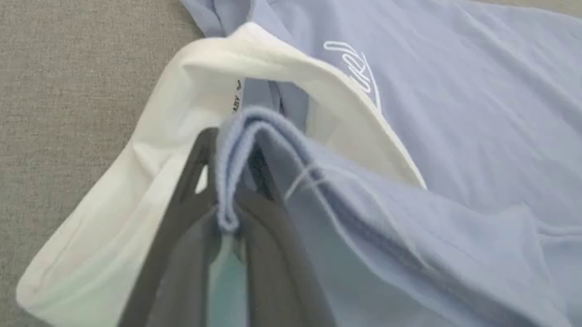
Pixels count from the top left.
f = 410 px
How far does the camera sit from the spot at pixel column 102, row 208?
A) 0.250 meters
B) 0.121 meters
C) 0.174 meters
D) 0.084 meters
C
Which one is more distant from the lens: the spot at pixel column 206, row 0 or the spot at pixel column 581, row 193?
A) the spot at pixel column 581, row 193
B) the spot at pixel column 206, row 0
A
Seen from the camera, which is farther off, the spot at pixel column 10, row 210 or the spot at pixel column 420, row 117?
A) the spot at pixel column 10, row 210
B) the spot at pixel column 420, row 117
B
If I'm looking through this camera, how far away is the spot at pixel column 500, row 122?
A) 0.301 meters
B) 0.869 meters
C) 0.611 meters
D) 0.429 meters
A
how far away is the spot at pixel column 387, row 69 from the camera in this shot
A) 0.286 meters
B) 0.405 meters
A
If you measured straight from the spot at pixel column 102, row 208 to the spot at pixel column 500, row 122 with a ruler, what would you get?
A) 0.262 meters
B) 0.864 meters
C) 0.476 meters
A
